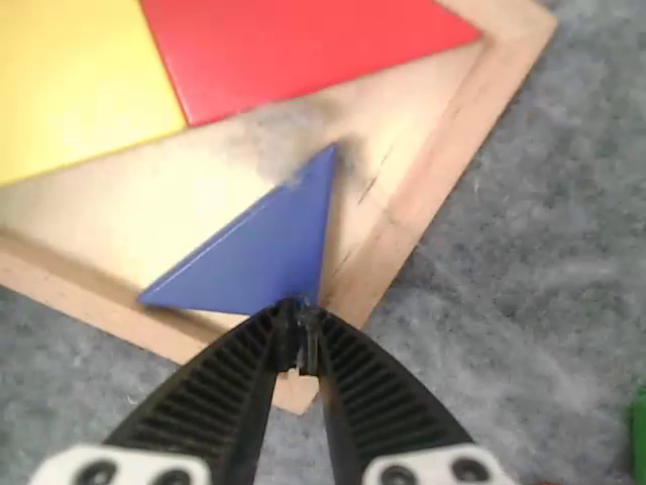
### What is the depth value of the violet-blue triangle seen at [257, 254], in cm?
Roughly 12.4 centimeters

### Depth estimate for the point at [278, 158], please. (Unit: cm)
Roughly 11.3 centimeters

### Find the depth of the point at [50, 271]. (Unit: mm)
Roughly 120 millimeters

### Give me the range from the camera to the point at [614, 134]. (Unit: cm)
Roughly 11.5 centimeters

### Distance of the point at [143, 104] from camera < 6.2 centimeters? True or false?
False

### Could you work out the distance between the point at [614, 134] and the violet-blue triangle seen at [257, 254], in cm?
Roughly 9.6 centimeters

